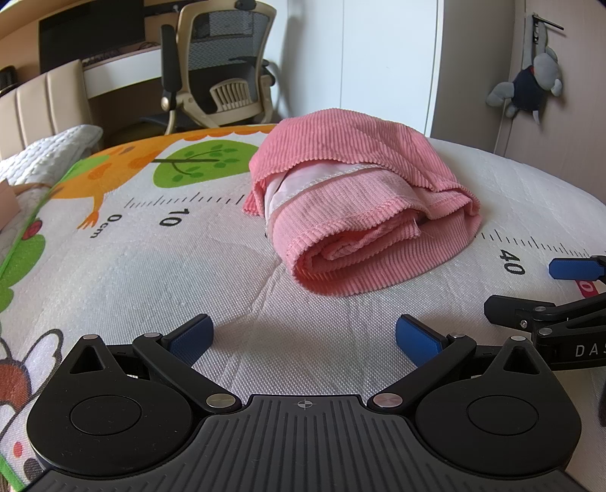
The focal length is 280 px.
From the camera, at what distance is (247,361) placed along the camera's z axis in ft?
0.450

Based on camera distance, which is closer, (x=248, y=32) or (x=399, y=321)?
(x=399, y=321)

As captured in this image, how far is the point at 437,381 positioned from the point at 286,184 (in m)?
0.159

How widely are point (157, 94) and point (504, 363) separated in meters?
1.644

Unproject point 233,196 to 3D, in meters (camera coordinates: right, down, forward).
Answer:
(-0.070, -0.054, 0.260)

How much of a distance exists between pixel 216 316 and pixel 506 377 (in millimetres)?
147

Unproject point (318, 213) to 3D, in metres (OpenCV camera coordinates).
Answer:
(0.006, -0.024, 0.167)

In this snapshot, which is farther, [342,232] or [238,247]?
[238,247]

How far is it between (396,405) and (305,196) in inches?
5.55

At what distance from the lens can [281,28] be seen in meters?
0.995

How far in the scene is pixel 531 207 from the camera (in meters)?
0.273

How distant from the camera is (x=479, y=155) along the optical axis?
1.202 feet

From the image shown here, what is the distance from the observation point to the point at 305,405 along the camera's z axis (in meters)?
0.062

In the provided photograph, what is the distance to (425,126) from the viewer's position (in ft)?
2.283

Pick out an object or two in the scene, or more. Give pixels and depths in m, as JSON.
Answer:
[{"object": "folded pink garment", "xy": [363, 212], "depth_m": 0.168}]

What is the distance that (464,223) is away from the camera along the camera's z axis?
8.66 inches

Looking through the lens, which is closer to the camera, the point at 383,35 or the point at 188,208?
the point at 188,208

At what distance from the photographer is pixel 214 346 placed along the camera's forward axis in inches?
5.61
